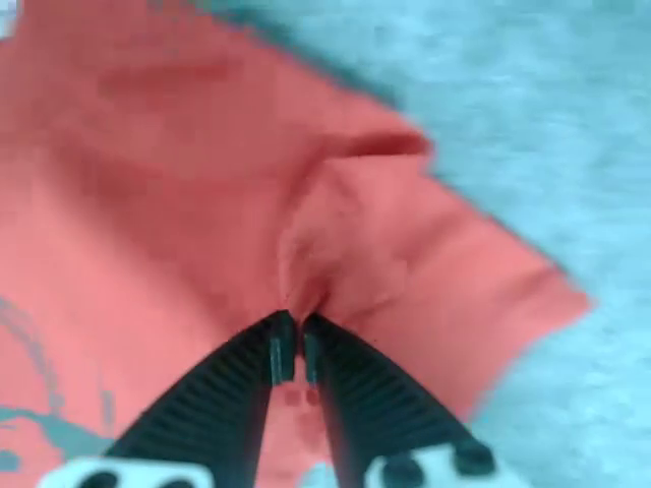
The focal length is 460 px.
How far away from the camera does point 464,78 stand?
126mm

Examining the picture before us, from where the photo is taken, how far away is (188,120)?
0.401 feet

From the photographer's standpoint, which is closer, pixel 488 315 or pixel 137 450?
pixel 137 450

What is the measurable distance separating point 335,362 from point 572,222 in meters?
0.090

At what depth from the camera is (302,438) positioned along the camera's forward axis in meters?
0.154

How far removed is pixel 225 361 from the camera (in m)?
0.108

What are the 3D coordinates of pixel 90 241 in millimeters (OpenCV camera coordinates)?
(-66, -1, 131)

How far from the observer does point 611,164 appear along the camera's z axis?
0.449ft

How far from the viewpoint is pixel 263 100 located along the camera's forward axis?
0.392 ft

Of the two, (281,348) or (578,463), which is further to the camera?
(578,463)

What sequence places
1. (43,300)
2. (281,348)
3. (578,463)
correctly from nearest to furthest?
(281,348) → (43,300) → (578,463)

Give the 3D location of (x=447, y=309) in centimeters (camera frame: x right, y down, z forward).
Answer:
(3.8, 2.0, 14.2)

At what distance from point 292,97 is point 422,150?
0.039 metres

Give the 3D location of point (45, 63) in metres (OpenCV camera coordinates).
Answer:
(-0.071, -0.046, 0.117)

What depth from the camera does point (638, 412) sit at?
17.9cm

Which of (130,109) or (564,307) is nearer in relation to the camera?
(130,109)

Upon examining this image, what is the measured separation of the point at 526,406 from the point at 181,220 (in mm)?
143

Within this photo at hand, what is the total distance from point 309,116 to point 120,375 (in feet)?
0.332

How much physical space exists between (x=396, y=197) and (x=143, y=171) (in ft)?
0.231

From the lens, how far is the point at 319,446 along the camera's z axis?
157 mm

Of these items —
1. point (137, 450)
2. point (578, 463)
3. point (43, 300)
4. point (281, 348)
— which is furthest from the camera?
point (578, 463)

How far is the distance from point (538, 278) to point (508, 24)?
73mm

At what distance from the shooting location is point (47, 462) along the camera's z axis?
0.525 feet
